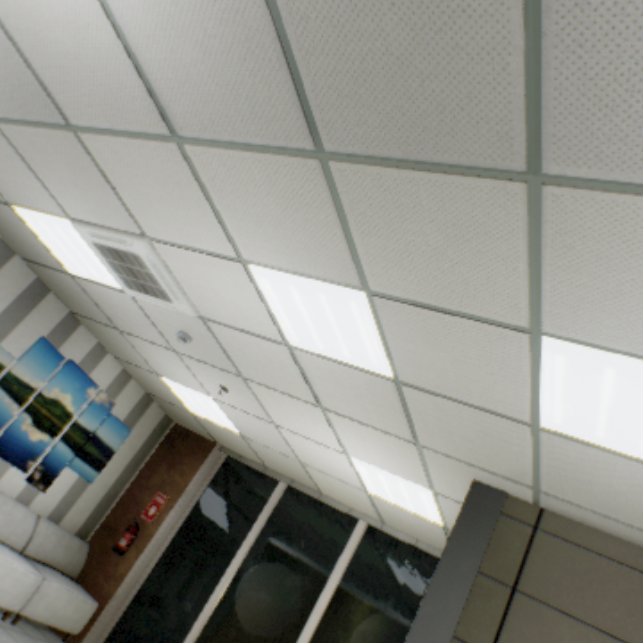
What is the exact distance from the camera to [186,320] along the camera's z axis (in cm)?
550

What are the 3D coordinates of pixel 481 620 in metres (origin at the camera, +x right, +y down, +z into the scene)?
(1.18, 2.20, 4.26)

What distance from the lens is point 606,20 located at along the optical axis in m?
1.67

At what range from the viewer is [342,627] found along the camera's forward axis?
23.6 ft

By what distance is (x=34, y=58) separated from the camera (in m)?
3.34

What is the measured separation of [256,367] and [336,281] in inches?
86.2

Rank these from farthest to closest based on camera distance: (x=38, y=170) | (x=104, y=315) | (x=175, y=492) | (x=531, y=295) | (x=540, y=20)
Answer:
(x=175, y=492)
(x=104, y=315)
(x=38, y=170)
(x=531, y=295)
(x=540, y=20)

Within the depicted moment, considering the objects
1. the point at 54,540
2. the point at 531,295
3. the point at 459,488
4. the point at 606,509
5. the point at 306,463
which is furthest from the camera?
the point at 54,540

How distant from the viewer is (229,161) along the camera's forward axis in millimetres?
3159

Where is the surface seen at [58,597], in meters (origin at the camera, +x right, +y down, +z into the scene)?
(-3.37, 3.52, 7.37)

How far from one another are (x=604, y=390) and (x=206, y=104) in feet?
8.39

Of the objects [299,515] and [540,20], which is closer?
[540,20]

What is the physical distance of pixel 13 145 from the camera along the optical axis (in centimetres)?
447

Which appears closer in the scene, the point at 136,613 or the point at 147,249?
the point at 147,249

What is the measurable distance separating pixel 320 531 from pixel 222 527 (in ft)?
4.97

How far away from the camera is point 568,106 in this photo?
6.34 feet

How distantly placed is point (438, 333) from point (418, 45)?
179 cm

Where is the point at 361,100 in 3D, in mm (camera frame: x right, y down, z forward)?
(167, -920, 2362)

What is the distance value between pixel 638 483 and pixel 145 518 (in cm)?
717

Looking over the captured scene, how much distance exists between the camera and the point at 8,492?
7407 millimetres

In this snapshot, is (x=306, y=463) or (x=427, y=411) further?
(x=306, y=463)

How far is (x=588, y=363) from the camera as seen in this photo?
2.94 meters

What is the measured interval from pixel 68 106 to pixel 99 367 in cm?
521
